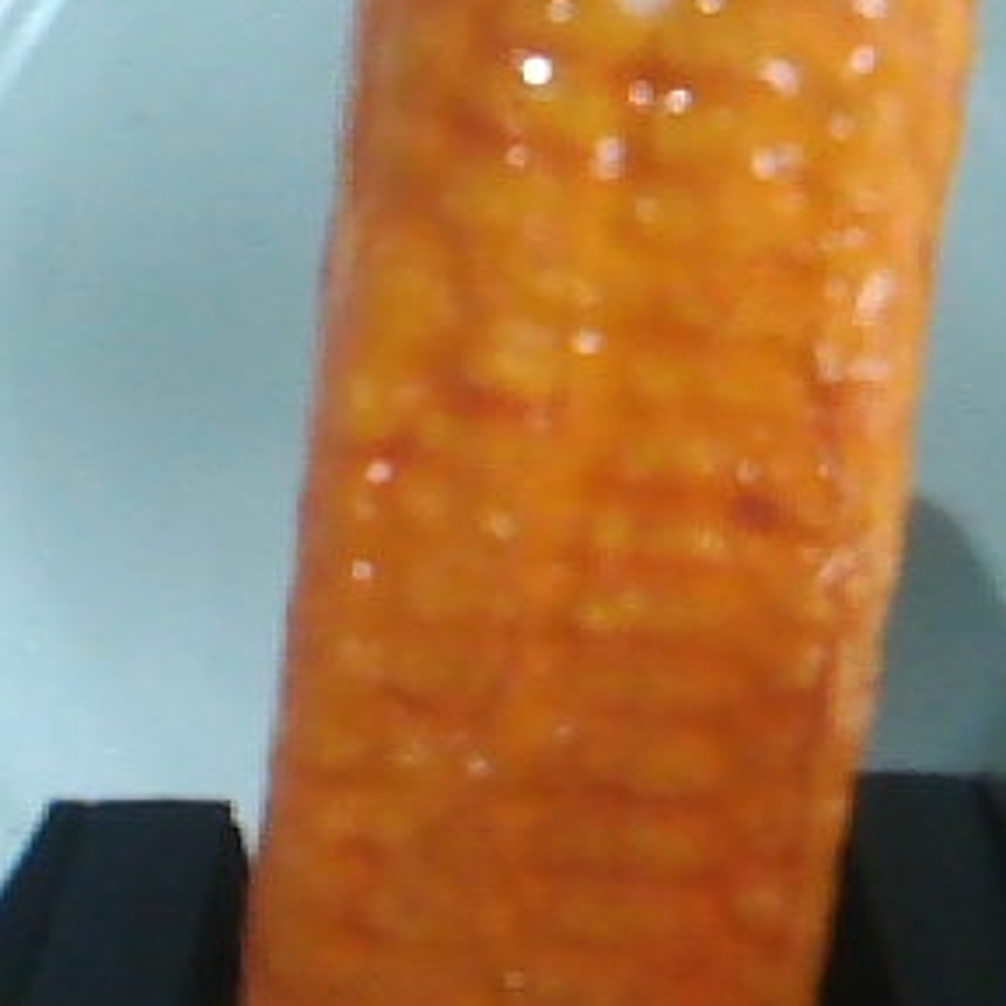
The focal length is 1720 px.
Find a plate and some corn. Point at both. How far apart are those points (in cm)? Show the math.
Plate: pixel (26, 158), depth ~ 21.9 cm
Corn: pixel (672, 5), depth ~ 8.3 cm
Gap across the image ~ 6.9 cm
Depth gap = 21.9 - 8.3 = 13.6 cm
Distance = sqrt(gap across the image**2 + depth gap**2) = sqrt(6.9**2 + 13.6**2) = 15.3 cm
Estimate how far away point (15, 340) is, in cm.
22.0
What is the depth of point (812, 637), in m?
0.088
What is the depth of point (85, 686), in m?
0.218
